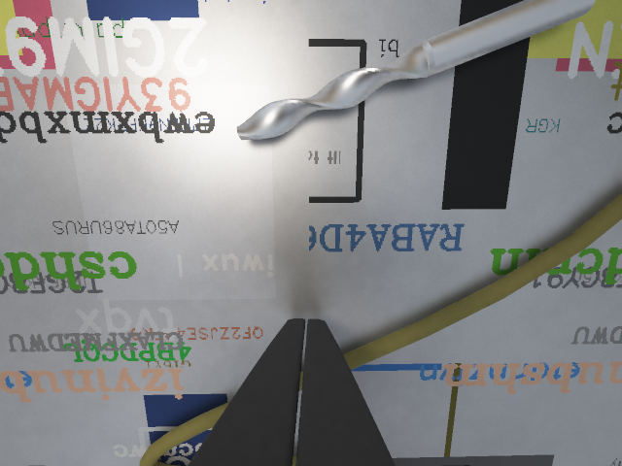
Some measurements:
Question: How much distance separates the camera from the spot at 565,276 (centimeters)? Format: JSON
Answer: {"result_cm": 12.2}

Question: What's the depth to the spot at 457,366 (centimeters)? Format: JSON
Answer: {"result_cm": 13.0}

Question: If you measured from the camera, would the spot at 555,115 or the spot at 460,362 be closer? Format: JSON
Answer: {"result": "spot at 555,115"}

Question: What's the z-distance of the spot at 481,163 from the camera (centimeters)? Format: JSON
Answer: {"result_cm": 11.1}

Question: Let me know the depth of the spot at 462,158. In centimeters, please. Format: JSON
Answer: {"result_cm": 11.1}

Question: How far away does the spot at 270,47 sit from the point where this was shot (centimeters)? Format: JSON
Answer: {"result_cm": 10.1}

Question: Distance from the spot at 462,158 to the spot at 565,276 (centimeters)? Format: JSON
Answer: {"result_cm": 6.8}

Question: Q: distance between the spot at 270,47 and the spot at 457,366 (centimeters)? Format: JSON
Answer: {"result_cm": 14.9}

